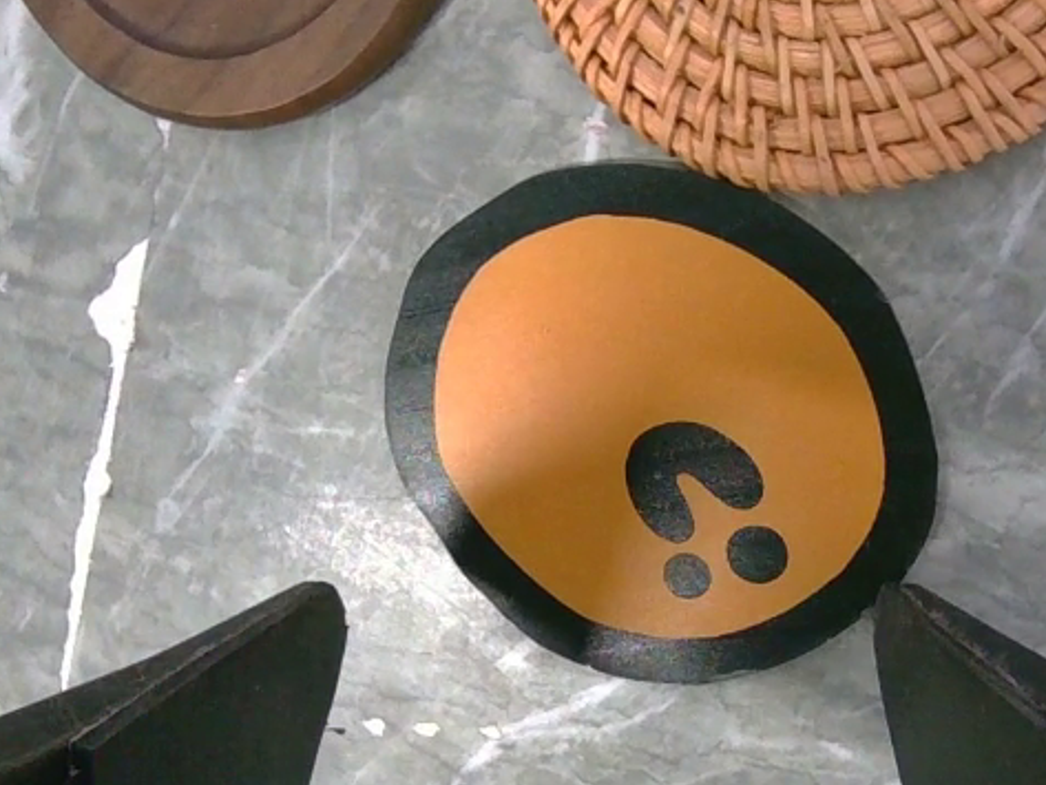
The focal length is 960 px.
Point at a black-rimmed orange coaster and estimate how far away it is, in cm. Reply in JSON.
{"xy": [662, 423], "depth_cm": 15.1}
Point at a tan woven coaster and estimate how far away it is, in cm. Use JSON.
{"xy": [823, 74], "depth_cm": 13.4}
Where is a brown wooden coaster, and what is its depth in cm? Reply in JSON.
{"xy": [231, 40], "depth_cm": 15.4}
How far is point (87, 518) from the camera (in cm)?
19.0
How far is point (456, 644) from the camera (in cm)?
17.5
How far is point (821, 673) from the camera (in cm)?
15.9
